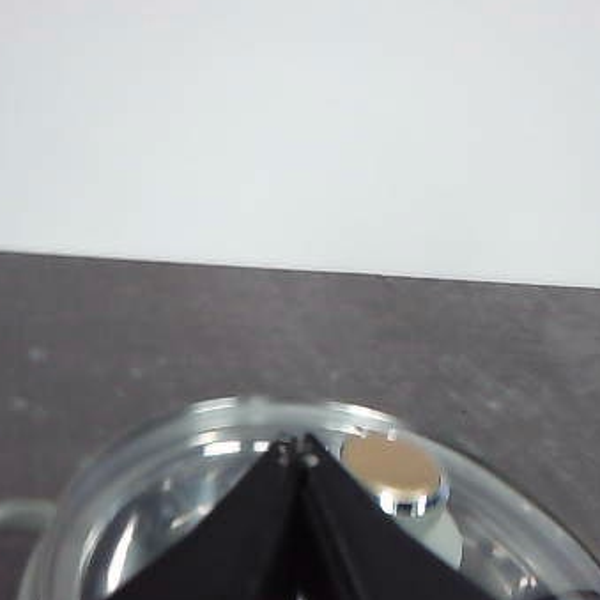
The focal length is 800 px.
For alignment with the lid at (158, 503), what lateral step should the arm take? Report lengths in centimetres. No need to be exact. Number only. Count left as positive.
6
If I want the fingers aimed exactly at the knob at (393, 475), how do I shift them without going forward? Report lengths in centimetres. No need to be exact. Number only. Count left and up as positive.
(-4, -9)
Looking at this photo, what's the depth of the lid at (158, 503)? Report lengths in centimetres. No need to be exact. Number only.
36
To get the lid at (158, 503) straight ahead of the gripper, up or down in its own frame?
down
